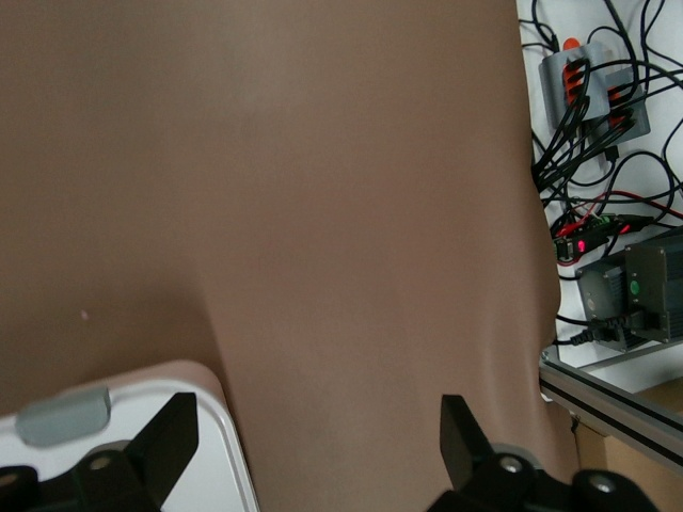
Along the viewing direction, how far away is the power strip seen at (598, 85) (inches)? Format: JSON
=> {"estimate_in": 21.0}
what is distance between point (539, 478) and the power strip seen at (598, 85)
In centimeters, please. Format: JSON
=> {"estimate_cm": 58.9}
